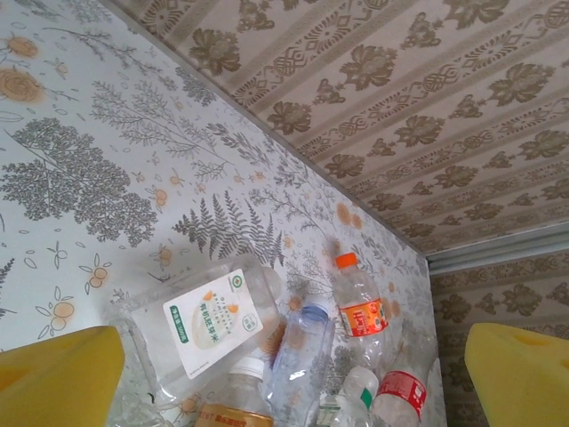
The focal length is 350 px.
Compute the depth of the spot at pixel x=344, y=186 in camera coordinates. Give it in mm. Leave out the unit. 657
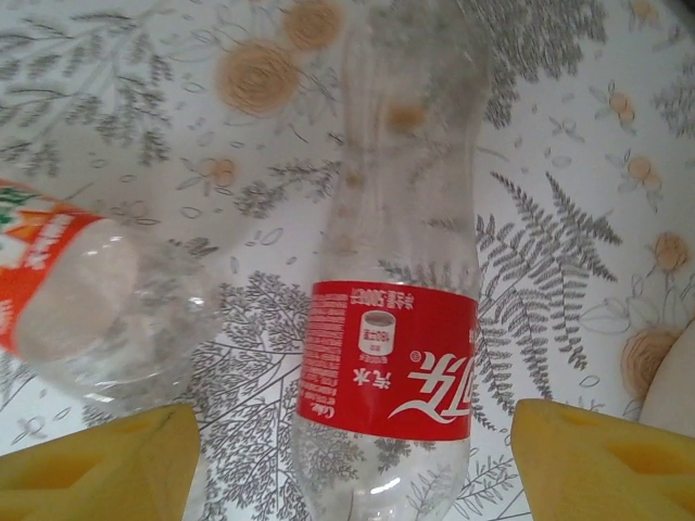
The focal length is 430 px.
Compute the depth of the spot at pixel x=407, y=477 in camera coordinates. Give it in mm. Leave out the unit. 179
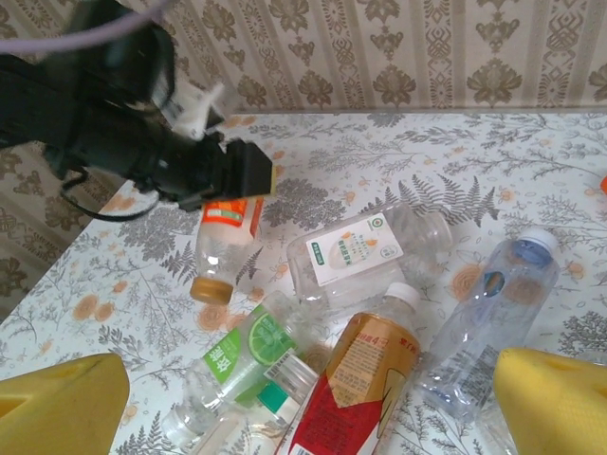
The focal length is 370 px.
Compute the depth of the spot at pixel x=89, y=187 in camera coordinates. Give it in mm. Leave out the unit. 706
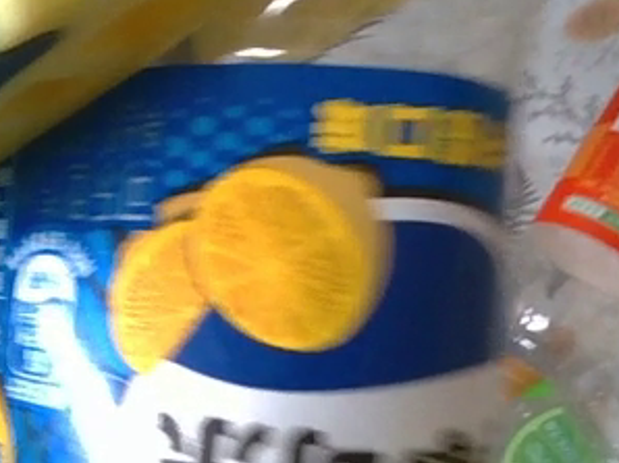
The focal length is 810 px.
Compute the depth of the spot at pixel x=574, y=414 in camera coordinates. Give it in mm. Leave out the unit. 282
